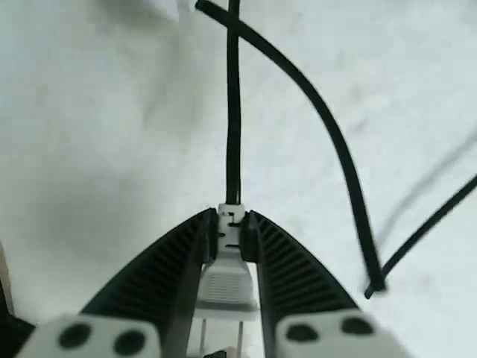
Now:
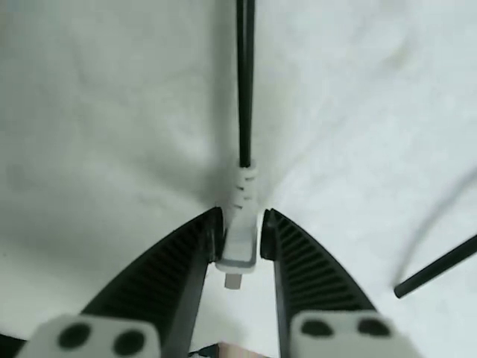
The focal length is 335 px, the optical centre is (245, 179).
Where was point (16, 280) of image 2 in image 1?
[86, 268]
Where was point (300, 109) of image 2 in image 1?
[312, 152]
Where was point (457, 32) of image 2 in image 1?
[395, 118]
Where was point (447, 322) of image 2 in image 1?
[408, 329]
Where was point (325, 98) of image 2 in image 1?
[326, 146]
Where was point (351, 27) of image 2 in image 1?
[341, 110]
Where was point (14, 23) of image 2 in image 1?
[164, 89]
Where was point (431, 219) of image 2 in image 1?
[390, 233]
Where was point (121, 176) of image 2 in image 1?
[196, 186]
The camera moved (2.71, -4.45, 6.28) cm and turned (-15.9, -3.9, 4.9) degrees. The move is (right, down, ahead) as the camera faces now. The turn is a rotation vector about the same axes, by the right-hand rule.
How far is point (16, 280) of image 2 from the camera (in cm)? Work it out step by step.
Same point in image 1: (86, 268)
Lens distortion: small
With the camera's turn undone = (86, 268) rotated by (15.9, 3.9, -4.9) degrees = (122, 183)
Parallax in x = 122 - 16 = 106 px
Pixels from centre = 122 - 245 = -123 px
Depth = (focal length * move right - pixels from centre * move ahead) / parallax = (335 * 2.71 - (-123) * 6.28) / 106 = (907.85 - (-772.44)) / 106 = 1680.29 / 106 = 15.9 cm
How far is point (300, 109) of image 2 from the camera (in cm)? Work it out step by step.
Same point in image 1: (312, 152)
Lens distortion: small
With the camera's turn undone = (312, 152) rotated by (15.9, 3.9, -4.9) degrees = (335, 45)
Parallax in y = 45 - 109 = -64 px
Pixels from centre = 45 - 179 = -134 px
Depth = (focal length * move down - pixels from centre * move ahead) / parallax = (335 * (-4.45) - (-134) * 6.28) / (-64) = (-1490.75 - (-841.52)) / (-64) = -649.23 / (-64) = 10.1 cm
